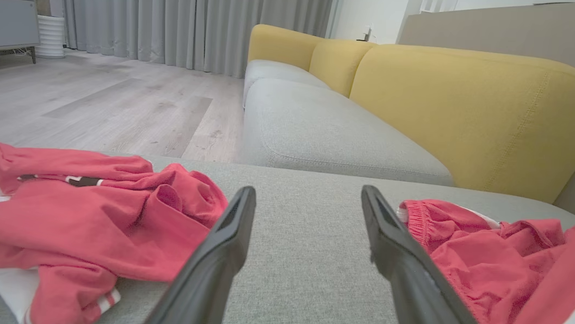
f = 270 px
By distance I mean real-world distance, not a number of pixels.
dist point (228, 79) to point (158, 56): 91.8 cm
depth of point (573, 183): 67.5 cm
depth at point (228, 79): 324.7 cm
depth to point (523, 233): 23.6 cm
